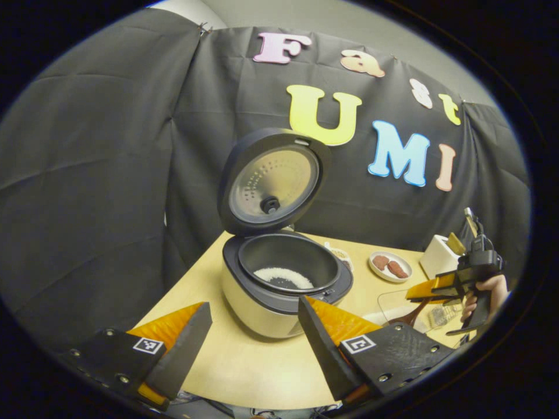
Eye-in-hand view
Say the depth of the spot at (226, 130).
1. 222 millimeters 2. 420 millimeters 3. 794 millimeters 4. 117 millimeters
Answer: 3
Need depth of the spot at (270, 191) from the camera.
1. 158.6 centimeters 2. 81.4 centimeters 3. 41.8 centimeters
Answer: 3
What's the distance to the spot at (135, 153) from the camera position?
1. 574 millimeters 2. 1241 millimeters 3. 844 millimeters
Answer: 1
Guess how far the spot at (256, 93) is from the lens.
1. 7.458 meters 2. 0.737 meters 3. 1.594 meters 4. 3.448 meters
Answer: 2
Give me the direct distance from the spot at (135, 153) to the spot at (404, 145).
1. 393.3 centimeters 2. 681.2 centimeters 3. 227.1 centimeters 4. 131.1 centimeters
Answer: 4
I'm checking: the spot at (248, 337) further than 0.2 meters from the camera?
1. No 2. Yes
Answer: 2
